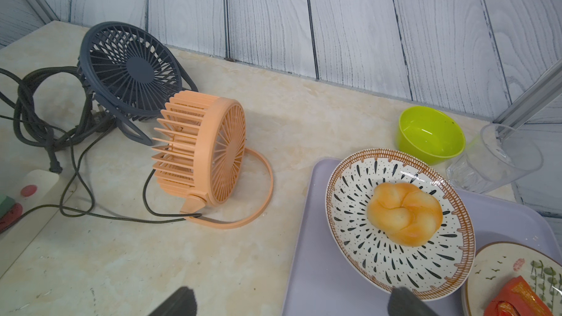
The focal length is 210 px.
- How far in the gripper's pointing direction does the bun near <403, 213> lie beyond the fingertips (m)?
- roughly 0.161 m
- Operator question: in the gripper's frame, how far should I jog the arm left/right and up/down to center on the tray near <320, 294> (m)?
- 0.032 m right, then 0.154 m down
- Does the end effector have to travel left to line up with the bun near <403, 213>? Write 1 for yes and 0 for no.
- 0
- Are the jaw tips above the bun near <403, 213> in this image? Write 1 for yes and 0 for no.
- 0
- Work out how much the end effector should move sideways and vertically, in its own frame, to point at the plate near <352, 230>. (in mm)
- 81 mm right, then 113 mm down
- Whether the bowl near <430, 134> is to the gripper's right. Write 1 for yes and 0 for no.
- 1
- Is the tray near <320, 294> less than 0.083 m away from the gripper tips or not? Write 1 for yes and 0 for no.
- 0
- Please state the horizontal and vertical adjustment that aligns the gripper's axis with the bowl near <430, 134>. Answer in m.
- 0.257 m right, then 0.031 m down
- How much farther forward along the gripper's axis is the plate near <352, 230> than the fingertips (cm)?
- roughly 16.6 cm
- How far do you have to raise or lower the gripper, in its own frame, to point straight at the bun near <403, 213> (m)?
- 0.081 m down
